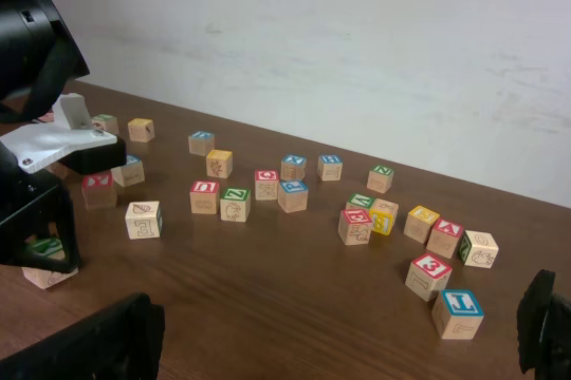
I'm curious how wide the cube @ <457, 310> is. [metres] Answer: 0.045 m
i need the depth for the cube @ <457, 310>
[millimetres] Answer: 290 mm
